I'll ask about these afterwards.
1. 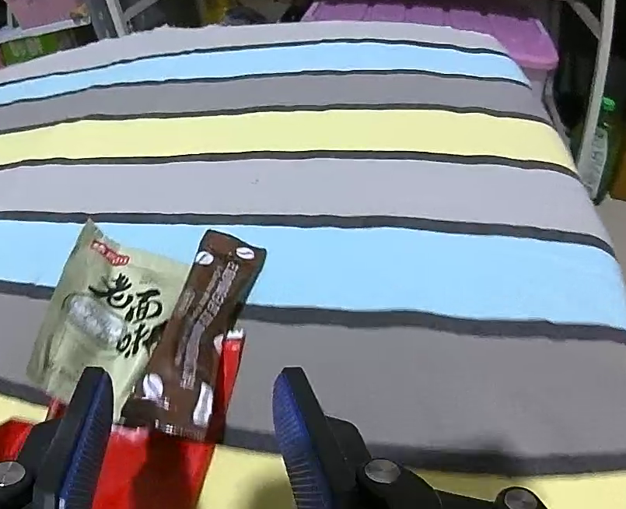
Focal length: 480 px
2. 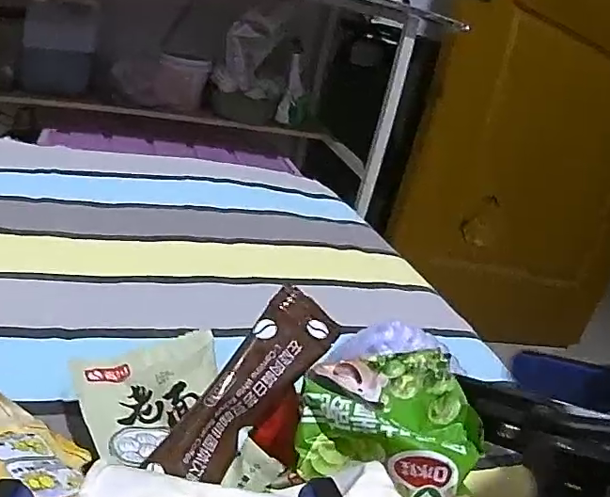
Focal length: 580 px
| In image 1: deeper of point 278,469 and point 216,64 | point 216,64 |
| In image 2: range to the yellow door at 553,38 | 1146 millimetres |
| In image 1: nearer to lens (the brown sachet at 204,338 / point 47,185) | the brown sachet at 204,338 |
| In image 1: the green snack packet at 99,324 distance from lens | 153 millimetres |
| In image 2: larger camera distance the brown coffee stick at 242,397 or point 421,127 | point 421,127 |
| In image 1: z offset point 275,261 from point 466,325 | 28 millimetres |
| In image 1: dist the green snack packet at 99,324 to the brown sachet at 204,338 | 38 millimetres |
